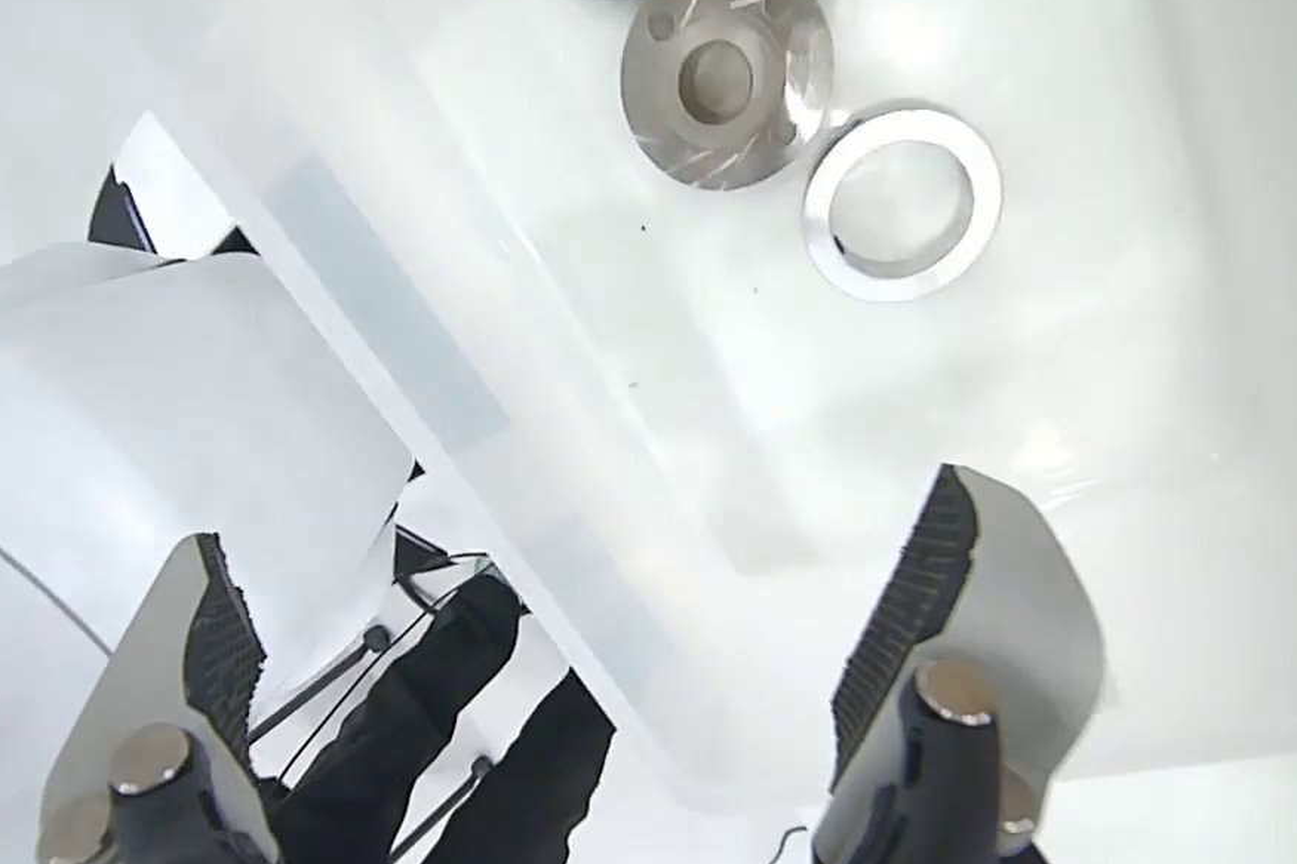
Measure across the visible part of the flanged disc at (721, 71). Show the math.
Actual size ~ 5.5 cm
Edge pixels: (621, 71), (832, 71)
Apparent size = 832 - 621 = 211 px
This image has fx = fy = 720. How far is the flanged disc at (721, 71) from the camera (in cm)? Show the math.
Depth = focal length * actual size / apparent size = 720 * 5.5 / 211 = 18.8 cm
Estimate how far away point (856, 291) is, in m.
0.203
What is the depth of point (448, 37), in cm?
20.5
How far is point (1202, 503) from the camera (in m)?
0.217
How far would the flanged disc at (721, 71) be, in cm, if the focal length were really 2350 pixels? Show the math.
Depth = focal length * actual size / apparent size = 2350 * 5.5 / 211 = 61.3 cm
